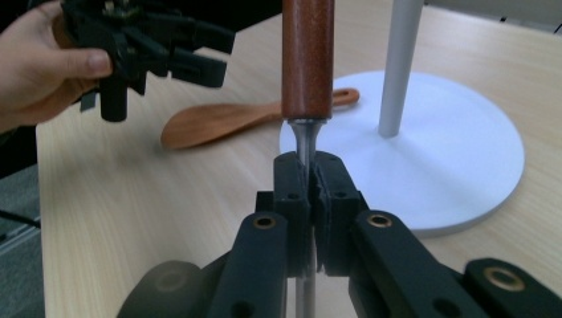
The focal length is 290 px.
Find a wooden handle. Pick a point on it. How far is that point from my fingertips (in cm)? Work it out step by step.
Where the fingertips would meet: at (303, 175), depth ≈ 11.2 cm
Wooden handle: at (306, 13), depth ≈ 8.8 cm
Forward = object depth − fingertip depth = 8.8 − 11.2 = -2.4 cm
Right of the fingertips ≈ -0.1 cm
Down from the fingertips ≈ -5.1 cm
Distance = √(forward² + right² + down²) = √((-2.4)² + (-0.1)² + (-5.1)²) = 5.6 cm
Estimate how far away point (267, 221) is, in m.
0.06
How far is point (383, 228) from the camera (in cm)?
6.7
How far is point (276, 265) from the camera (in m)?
0.05
